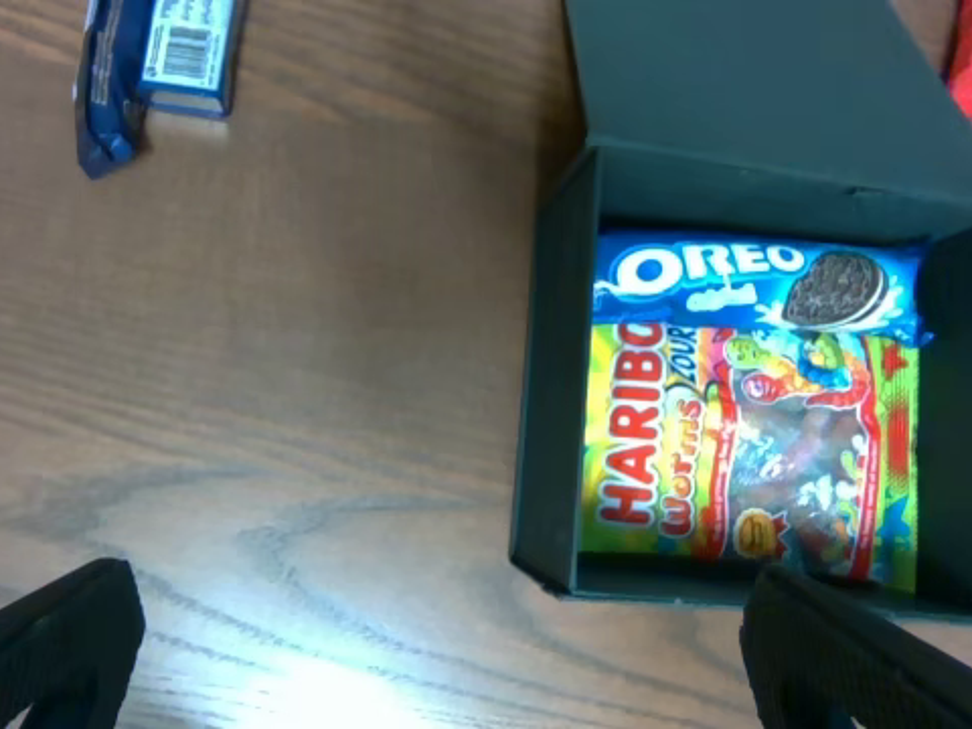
[INFO] fingertips → the barcode seen at column 191, row 41 (inches): 12.1
[INFO] remaining stroke from the jaw tips to the Oreo packet seen at column 689, row 280 (inches): 8.6
[INFO] sideways alignment to the Oreo packet seen at column 689, row 280 (inches; use signs: + is right): 4.6
